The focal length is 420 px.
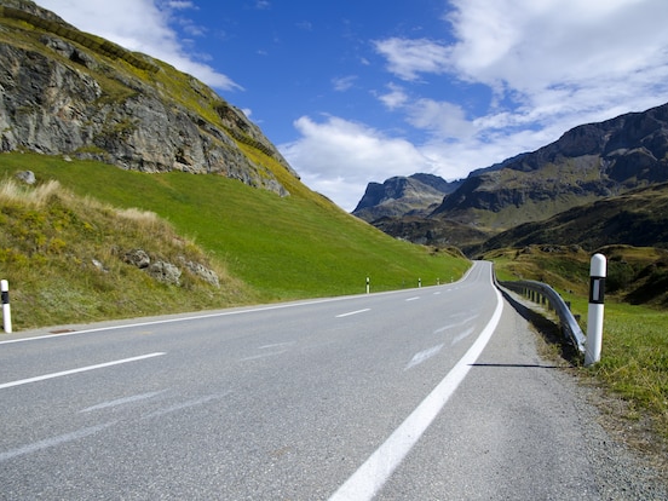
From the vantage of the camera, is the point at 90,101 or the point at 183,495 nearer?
the point at 183,495

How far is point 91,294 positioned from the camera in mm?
11688

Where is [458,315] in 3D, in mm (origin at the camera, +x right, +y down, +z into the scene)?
(3676, 1922, 12487)

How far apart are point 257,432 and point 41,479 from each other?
143 cm

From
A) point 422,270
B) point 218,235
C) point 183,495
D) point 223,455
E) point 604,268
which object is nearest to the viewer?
point 183,495

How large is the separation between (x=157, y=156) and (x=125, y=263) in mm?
32584

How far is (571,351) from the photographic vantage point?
22.2 feet

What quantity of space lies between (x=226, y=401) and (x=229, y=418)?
0.49 meters

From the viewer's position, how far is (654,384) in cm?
449

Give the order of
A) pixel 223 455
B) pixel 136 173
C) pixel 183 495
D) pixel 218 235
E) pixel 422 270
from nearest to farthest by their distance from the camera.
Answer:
pixel 183 495
pixel 223 455
pixel 218 235
pixel 136 173
pixel 422 270

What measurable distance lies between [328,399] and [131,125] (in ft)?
144

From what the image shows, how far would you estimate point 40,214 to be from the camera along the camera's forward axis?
13034 millimetres

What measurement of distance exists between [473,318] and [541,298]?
733 cm

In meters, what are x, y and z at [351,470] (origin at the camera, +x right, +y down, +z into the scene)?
(0.11, 1.44, 2.75)

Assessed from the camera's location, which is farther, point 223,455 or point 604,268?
point 604,268

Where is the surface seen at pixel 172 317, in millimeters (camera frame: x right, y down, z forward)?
(-4439, 1842, 11419)

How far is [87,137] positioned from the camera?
3810 cm

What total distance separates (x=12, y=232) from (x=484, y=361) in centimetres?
1277

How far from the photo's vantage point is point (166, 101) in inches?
1974

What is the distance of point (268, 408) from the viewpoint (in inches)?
154

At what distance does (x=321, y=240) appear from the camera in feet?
144

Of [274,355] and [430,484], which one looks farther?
[274,355]

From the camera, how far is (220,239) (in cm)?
3032
